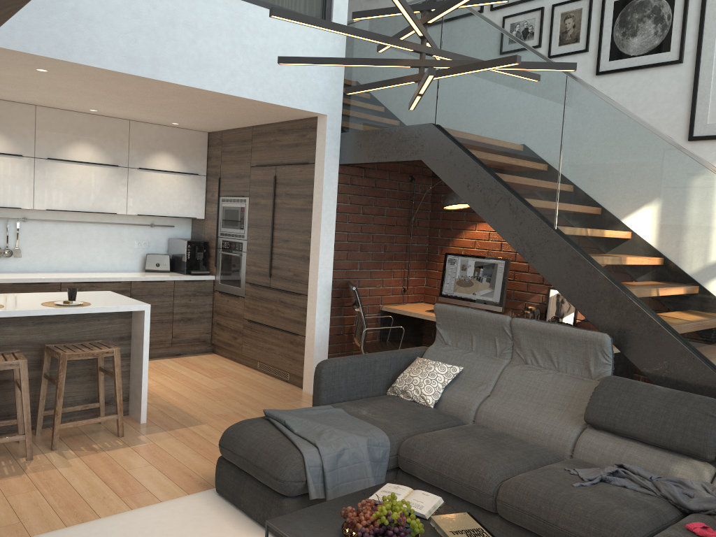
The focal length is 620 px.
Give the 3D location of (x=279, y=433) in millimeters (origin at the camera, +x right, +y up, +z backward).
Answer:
(-400, -836, -3149)

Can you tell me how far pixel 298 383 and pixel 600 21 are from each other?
391 cm

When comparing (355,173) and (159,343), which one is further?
(159,343)

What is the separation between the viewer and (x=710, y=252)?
10.4 ft

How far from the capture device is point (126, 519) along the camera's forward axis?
3000 millimetres

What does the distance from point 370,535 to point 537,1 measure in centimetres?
466

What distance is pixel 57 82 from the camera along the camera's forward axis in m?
4.53

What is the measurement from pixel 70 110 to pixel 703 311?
549cm

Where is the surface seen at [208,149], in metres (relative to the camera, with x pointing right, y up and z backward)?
(-1.64, 1.30, -6.79)

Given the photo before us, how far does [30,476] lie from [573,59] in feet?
15.8

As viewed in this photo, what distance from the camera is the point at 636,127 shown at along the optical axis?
11.4ft

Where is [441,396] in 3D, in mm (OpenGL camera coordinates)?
(529, -813, -3929)

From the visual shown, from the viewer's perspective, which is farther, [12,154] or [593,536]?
[12,154]

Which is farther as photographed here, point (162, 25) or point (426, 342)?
point (426, 342)

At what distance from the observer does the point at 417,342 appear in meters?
6.19

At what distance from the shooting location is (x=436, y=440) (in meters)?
3.19

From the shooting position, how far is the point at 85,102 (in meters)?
5.33

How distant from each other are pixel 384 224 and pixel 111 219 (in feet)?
9.57

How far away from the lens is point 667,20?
4.44 metres

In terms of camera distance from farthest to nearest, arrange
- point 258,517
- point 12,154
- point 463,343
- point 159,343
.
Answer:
1. point 159,343
2. point 12,154
3. point 463,343
4. point 258,517

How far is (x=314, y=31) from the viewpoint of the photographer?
5.06 meters

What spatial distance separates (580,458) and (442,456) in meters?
0.74

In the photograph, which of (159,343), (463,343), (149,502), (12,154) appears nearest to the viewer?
(149,502)
